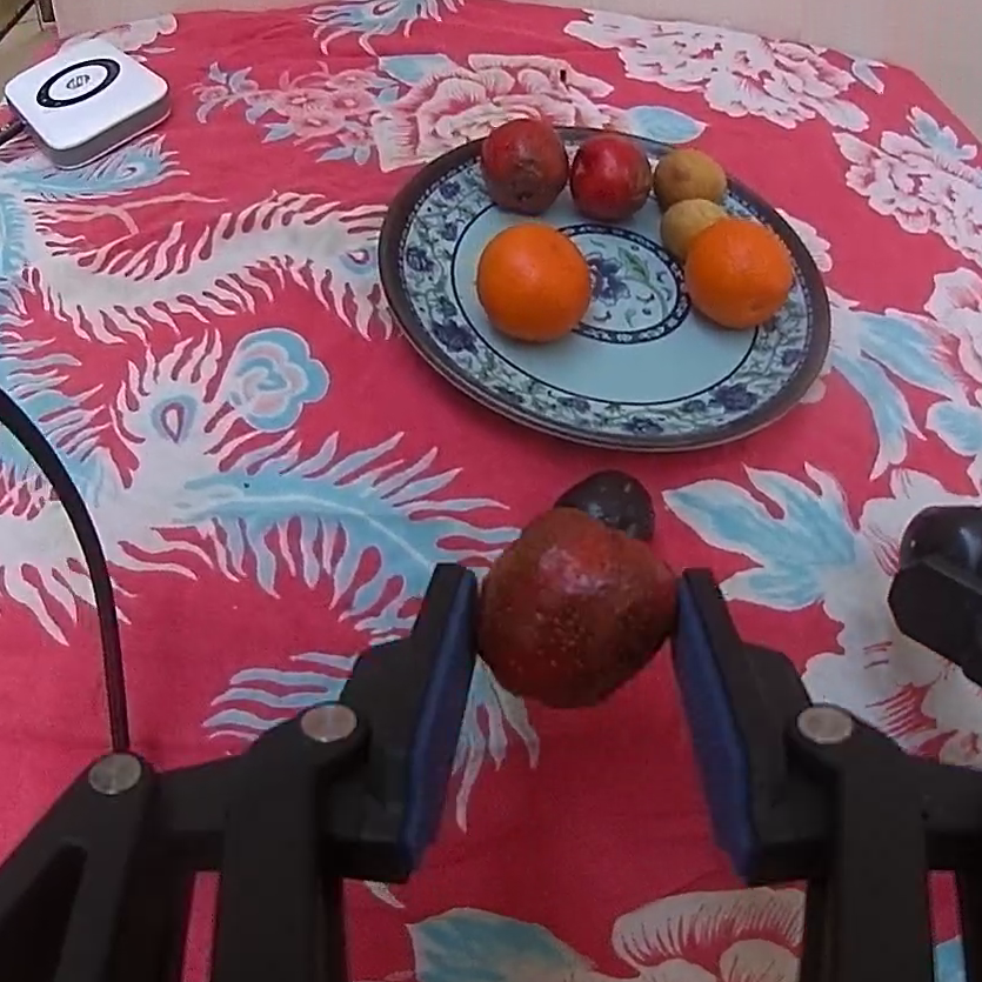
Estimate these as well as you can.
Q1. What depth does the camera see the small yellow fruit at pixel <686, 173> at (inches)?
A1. Its depth is about 9.6 inches.

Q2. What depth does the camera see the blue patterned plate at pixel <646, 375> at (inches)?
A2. Its depth is about 8.4 inches.

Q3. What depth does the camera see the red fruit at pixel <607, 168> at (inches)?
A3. Its depth is about 9.3 inches.

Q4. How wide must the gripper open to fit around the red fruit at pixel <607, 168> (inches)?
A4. Approximately 1.1 inches.

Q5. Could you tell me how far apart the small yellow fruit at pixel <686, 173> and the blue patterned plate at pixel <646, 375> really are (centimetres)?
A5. Roughly 8.1 centimetres.

